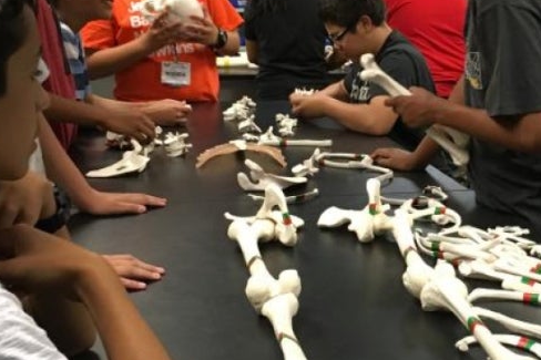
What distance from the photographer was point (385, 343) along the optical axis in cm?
131

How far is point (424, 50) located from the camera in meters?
4.22

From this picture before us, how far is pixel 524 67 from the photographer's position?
1903 mm

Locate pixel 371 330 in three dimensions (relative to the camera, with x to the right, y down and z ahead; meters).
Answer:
(0.16, 0.24, 1.36)

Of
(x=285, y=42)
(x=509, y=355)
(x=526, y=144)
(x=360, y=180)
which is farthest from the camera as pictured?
(x=285, y=42)

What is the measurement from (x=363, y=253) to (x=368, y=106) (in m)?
1.36

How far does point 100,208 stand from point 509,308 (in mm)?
1035

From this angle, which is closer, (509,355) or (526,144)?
(509,355)

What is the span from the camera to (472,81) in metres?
2.14

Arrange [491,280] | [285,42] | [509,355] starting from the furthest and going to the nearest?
[285,42]
[491,280]
[509,355]

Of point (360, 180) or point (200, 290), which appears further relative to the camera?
point (360, 180)

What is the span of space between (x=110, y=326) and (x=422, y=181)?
1484mm

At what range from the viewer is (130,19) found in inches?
135

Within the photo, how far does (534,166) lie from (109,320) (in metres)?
1.30

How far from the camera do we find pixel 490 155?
2.12 meters

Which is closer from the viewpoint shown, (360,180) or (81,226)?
(81,226)

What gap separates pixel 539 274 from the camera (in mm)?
1507

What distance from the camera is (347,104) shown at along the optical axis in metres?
3.09

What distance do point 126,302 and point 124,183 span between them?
1366 millimetres

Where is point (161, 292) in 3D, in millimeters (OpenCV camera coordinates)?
(-187, 198, 1567)

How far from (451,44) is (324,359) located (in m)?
3.22

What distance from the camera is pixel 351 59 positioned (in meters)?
3.42

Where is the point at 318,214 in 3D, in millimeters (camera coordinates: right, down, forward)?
(116, 82, 2079)
